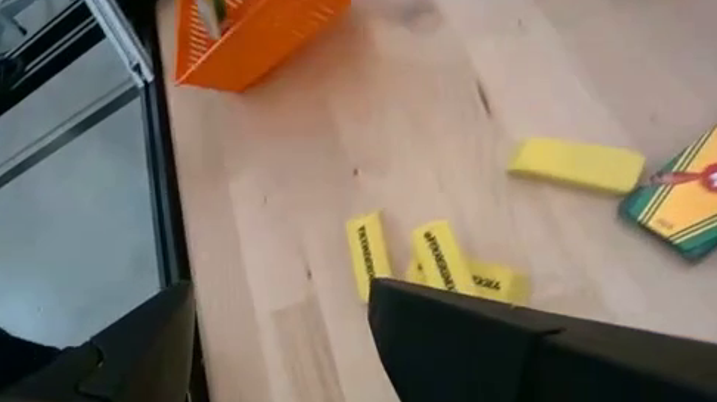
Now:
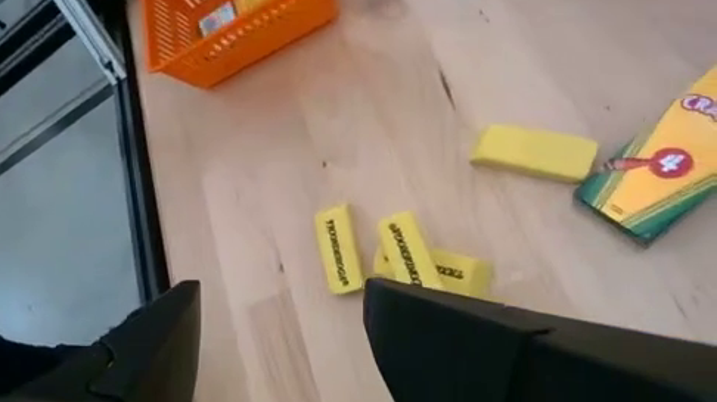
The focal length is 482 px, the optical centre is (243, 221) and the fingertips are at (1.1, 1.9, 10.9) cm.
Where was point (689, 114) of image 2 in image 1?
out of view
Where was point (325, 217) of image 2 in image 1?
[356, 224]
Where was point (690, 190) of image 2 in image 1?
out of view
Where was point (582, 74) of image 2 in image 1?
[626, 87]
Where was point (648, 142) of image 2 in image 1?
[698, 156]
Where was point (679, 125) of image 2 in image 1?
out of view
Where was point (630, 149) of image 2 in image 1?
[679, 163]
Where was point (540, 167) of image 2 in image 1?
[582, 179]
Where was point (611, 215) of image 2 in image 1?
[658, 230]
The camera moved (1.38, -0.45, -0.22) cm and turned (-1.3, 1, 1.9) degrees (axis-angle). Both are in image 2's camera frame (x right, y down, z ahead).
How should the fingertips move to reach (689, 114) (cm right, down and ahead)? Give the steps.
Same point in image 1: out of view, so can't triangulate
Depth by eye ≈ 21.8 cm
Right of the camera ≈ 20.4 cm
Down from the camera ≈ -4.9 cm
From the fingertips = (right, down, depth) - fingertips = (20.4, -4.9, 21.8) - (1.1, 1.9, 10.9) = (19.3, -6.8, 10.9) cm
Between the fingers? no
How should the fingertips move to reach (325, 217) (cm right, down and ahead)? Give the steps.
Same point in image 1: (356, 224)
Lens distortion: small
Without the rotation = (356, 224) rotated by (1.3, -1, -1.9) degrees = (347, 209)
Parallax in x = 347 - 325 = 22 px
Pixels from centre = 347 - 243 = 104 px
Depth = (focal length × move right - pixels from centre × move ahead) / parallax = (482 × 1.38 - 104 × (-0.22)) / 22 = (665.16 - (-22.88)) / 22 = 688.04 / 22 = 31.3 cm
Right of the camera = (x - centre x) × depth / focal length = (325 - 243) × 31.3 / 482 = 5.3 cm
Down from the camera = (y - centre y) × depth / focal length = (217 - 221) × 31.3 / 482 = -0.3 cm
From the fingertips = (right, down, depth) - fingertips = (5.3, -0.3, 31.3) - (1.1, 1.9, 10.9) = (4.2, -2.2, 20.4) cm
Between the fingers? no
